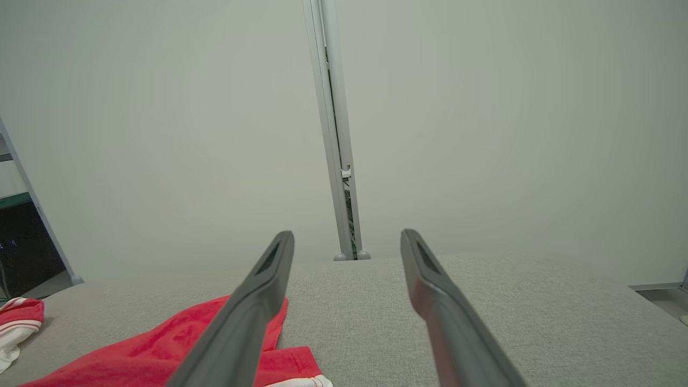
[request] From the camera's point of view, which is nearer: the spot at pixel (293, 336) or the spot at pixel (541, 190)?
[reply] In the depth comparison of the spot at pixel (293, 336) and the spot at pixel (541, 190), the closer one is the spot at pixel (293, 336).
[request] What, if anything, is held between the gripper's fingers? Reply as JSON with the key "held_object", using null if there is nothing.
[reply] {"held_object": null}
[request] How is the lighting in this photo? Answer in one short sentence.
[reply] The lighting is soft and fairly even.
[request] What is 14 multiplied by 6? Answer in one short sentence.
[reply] 14 multiplied by 6 is 84.
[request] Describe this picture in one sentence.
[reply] Two open gripper fingers reach over a grey surface with red and white fabric on the left, in front of pale panels divided by a metal post.
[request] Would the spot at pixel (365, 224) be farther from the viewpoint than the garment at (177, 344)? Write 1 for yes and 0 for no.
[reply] 1
